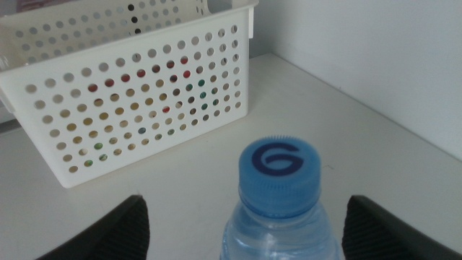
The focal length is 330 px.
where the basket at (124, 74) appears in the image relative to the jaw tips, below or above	Above
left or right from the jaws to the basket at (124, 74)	Left
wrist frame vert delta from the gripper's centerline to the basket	Up: 15 millimeters
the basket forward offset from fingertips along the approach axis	210 millimeters
